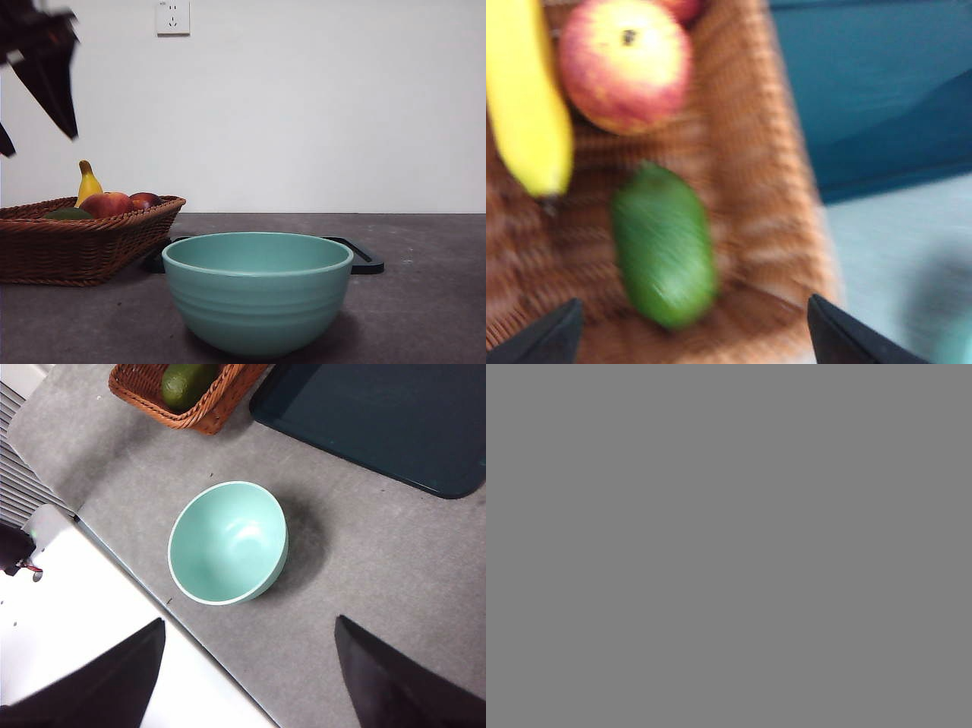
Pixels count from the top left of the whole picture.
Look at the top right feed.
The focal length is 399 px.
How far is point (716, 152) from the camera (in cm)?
26.8
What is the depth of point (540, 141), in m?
0.205
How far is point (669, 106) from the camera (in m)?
0.218
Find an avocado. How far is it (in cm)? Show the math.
Position in the image: (664, 246)
Edge pixels: (651, 163), (676, 328)
Apparent size = sqrt((676 - 651)**2 + (328 - 163)**2) = 167 px
True size ~ 8.9 cm
Depth = focal length * true size / apparent size = 399 * 8.9 / 167 = 21.3 cm
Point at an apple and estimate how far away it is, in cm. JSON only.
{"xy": [626, 63], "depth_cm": 19.8}
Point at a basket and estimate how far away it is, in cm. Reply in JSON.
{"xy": [760, 221], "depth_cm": 23.9}
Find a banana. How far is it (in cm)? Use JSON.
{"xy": [520, 93], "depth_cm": 20.6}
